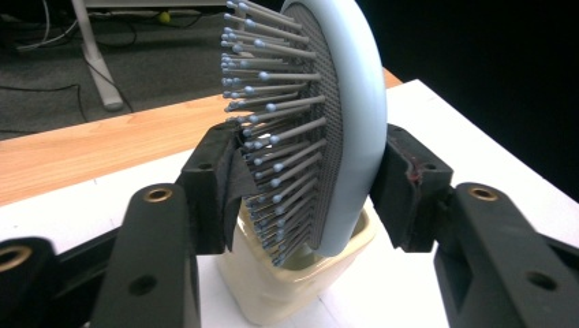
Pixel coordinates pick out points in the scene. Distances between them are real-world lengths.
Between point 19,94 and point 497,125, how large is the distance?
1622 millimetres

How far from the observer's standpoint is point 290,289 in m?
0.15

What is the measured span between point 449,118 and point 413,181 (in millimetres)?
460

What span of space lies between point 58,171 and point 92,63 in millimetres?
1276

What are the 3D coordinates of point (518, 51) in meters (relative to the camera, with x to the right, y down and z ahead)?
(0.472, -0.230, 0.601)

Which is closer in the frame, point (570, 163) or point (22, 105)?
point (570, 163)

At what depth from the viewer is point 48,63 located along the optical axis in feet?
4.25

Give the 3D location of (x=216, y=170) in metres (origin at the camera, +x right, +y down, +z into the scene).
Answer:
(-0.019, 0.002, 0.080)

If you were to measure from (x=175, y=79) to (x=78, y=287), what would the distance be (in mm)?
1506

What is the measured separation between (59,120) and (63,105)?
0.278 ft

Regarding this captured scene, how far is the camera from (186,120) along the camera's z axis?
1.228ft

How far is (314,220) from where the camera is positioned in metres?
0.11

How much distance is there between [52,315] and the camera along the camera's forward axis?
61 mm

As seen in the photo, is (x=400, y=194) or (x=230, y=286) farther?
(x=230, y=286)

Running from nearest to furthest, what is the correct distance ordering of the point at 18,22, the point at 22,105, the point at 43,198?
the point at 43,198
the point at 22,105
the point at 18,22

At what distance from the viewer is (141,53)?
1491 mm

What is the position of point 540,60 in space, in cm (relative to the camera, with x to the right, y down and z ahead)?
(49.4, -20.2, 57.6)

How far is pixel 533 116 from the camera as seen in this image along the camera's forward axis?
23.91 inches

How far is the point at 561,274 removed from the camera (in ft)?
0.17

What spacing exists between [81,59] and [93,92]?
249mm

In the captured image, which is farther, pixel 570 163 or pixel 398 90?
pixel 570 163

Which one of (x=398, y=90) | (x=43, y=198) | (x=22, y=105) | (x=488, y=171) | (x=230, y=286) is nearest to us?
(x=230, y=286)

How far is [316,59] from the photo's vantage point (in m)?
0.09
